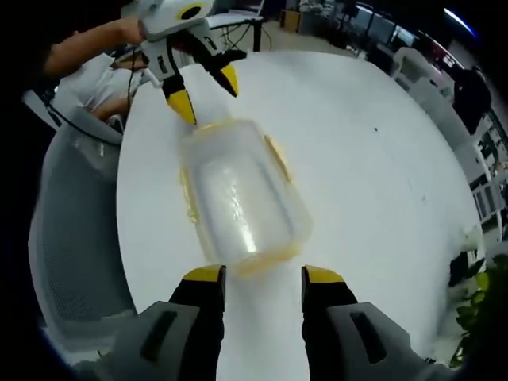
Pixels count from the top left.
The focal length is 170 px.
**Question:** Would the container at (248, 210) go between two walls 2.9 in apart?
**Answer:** no

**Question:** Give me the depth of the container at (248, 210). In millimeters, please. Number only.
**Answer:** 233

